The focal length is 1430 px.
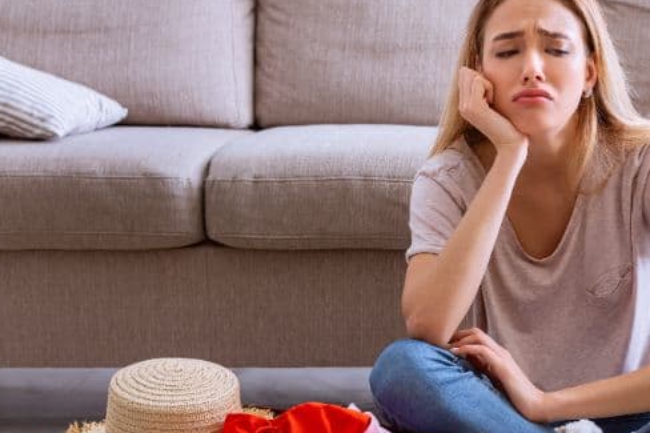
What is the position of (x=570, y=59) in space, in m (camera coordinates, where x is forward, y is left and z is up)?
(1.92, -0.33, 0.21)

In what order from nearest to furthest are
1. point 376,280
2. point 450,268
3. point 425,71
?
point 450,268, point 376,280, point 425,71

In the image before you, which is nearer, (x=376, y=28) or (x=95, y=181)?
(x=95, y=181)

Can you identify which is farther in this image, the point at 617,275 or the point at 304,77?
the point at 304,77

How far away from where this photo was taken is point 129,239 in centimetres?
250

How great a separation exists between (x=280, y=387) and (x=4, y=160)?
73 cm

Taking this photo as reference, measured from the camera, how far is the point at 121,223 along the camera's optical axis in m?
2.50

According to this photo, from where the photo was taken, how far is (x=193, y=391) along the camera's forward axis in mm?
1791

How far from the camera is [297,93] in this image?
121 inches

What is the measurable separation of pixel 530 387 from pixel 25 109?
4.05ft

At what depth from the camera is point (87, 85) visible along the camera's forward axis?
3047 millimetres

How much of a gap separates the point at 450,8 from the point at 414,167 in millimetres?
678

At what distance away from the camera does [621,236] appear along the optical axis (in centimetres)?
195

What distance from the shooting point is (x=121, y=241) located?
2510mm

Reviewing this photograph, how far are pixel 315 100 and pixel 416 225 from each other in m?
1.12

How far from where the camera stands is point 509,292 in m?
2.00

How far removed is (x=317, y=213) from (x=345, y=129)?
1.30 feet

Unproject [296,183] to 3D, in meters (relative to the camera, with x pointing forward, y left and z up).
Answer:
(2.46, 0.05, 0.06)

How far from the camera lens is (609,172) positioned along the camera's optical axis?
1953mm

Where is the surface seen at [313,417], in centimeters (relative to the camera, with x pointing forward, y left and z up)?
(175, 1, -25)

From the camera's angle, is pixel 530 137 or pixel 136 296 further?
pixel 136 296

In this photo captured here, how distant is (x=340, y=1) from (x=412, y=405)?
1.43m

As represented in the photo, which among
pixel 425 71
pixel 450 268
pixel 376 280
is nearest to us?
pixel 450 268
